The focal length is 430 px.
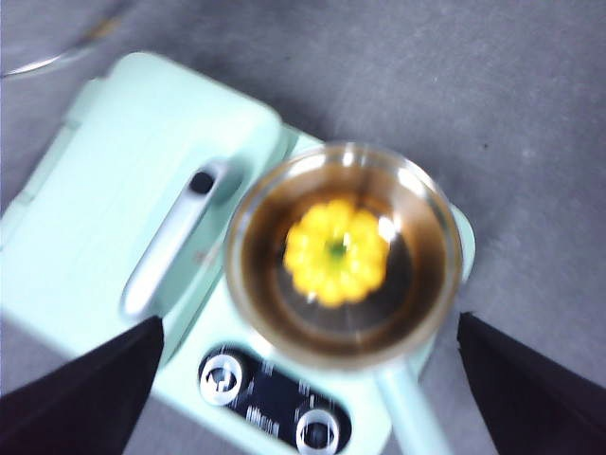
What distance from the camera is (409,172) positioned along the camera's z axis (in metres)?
0.27

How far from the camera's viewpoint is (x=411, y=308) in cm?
28.2

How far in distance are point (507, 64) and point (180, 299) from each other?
386mm

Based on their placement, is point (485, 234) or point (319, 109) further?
point (319, 109)

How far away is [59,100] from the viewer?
46.2 cm

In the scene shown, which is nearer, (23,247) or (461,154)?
(23,247)

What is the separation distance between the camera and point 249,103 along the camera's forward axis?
1.151ft

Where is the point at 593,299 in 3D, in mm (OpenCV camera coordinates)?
(258, 67, 391)

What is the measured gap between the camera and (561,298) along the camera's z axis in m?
0.39

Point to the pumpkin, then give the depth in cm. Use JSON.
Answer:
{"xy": [336, 251], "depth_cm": 30.7}

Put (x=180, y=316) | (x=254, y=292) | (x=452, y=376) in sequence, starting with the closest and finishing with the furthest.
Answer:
(x=254, y=292), (x=180, y=316), (x=452, y=376)

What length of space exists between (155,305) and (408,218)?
7.62 inches

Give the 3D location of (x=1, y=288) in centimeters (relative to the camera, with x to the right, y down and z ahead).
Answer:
(-24.8, 5.0, 34.3)

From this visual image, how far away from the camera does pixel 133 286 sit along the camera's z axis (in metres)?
0.30

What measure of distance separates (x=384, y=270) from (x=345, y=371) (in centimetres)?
8.2

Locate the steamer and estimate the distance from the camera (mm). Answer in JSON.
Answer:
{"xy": [436, 205], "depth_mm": 264}

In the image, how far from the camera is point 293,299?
308mm

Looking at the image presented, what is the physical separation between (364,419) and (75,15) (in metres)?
0.51

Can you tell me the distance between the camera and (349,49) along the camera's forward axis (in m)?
0.45
